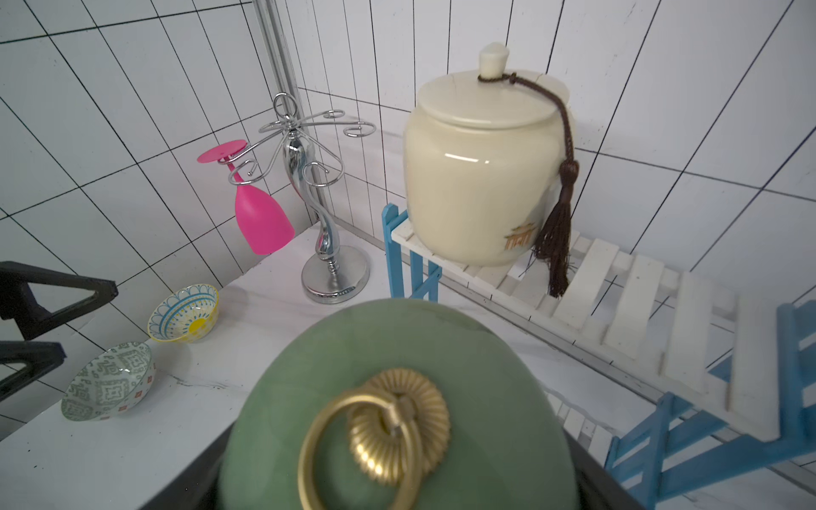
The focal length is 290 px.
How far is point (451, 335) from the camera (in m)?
0.079
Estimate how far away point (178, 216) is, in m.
0.576
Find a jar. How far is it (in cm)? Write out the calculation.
Position in the image: (483, 131)
Edges: (404, 154), (564, 154)
Size in the image = 564 − 404 = 160 px
Actual size ≈ 10.5 cm
Distance from the camera = focal length × actual size / size in the image = 290 × 10.5 / 160 = 19.0 cm
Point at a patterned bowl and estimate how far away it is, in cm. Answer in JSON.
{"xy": [109, 386], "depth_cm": 48.5}
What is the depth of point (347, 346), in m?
0.075
